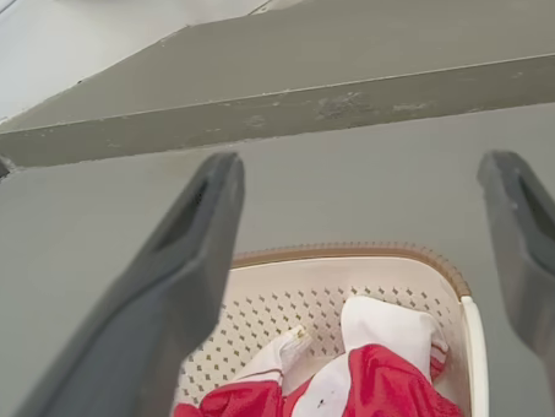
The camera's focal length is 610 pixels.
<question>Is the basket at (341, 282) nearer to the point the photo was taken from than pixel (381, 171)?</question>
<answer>Yep</answer>
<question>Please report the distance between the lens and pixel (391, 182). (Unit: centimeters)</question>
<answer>70.6 centimeters</answer>
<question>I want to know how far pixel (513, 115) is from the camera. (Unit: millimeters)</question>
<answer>707 millimeters</answer>
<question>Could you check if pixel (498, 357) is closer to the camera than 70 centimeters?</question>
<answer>Yep</answer>
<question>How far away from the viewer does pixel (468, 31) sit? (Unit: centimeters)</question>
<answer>74.0 centimeters</answer>
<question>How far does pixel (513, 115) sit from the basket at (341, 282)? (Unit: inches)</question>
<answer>14.0 inches</answer>
